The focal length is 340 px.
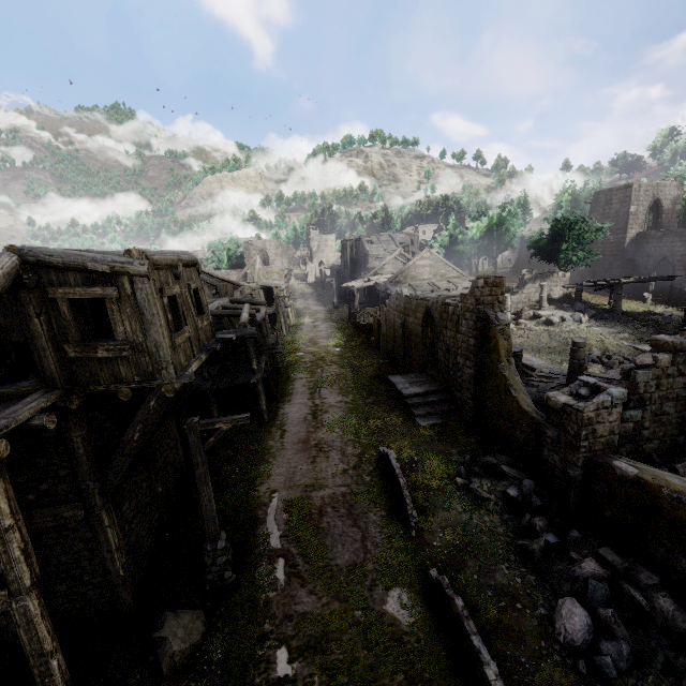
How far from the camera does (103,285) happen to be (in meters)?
7.33

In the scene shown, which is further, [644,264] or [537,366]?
[644,264]

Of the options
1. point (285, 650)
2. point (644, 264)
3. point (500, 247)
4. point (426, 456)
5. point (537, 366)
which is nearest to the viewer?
point (285, 650)

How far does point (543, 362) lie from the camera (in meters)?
19.9

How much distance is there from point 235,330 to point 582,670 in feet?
52.8

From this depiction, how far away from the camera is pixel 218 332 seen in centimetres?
1689

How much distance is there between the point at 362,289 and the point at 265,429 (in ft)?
99.7

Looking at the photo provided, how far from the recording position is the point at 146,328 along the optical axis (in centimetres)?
760

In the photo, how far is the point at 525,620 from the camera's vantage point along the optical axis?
824 cm

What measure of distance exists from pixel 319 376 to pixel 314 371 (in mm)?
1258

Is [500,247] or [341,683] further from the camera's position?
[500,247]

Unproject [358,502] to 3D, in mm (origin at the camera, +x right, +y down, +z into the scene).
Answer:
(528, 5406, 11648)

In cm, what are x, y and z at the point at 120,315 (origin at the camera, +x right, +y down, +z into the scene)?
(-485, -60, 748)

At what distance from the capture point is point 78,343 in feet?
24.3

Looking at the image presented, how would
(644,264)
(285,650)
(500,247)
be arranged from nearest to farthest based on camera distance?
(285,650) < (644,264) < (500,247)

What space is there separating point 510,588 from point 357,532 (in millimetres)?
4289

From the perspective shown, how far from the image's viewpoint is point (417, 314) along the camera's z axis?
21094 millimetres

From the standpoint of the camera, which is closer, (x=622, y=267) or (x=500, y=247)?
(x=622, y=267)

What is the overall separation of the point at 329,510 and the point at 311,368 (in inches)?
562

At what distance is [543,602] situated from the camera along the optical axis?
8594 mm

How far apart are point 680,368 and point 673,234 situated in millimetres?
29159

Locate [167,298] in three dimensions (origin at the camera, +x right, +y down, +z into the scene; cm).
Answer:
(-462, -117, 905)

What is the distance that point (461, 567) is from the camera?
9.56m
